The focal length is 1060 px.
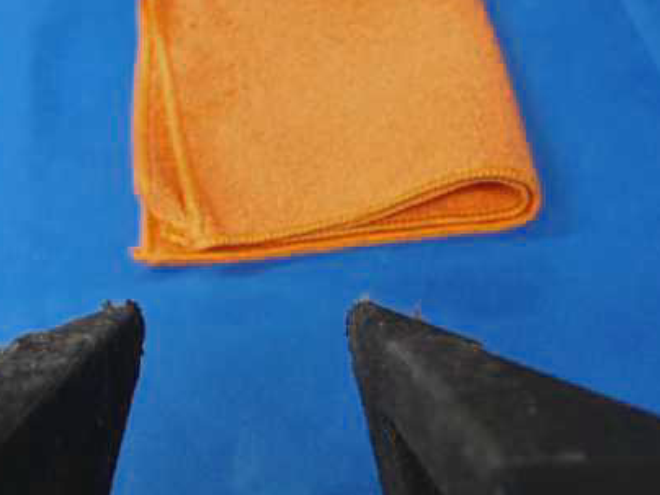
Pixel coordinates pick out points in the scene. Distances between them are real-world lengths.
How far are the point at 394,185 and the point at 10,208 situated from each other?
147mm

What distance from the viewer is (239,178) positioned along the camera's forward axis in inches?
15.40

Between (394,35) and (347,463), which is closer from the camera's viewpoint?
(347,463)

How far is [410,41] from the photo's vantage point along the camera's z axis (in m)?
0.435

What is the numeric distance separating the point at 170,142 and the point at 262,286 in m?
0.069

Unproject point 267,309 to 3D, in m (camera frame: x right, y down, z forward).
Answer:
(-0.022, 0.022, 0.370)

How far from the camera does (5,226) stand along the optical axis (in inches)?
15.65

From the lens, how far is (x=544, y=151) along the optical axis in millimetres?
414

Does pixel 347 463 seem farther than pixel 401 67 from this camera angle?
No

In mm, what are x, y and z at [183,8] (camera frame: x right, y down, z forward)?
(-61, -99, 443)

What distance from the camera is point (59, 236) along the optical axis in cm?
39.4

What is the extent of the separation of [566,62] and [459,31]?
0.046m

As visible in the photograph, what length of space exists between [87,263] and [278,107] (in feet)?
0.314

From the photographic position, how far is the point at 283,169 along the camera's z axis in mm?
395

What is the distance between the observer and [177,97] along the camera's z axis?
0.414 metres

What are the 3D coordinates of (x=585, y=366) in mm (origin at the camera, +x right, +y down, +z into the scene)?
(84, 39, 353)

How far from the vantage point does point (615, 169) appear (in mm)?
407

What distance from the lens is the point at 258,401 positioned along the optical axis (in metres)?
0.348

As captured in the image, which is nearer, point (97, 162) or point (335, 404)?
point (335, 404)

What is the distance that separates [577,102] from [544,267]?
85 mm

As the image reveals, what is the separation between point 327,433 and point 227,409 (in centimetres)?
3.4
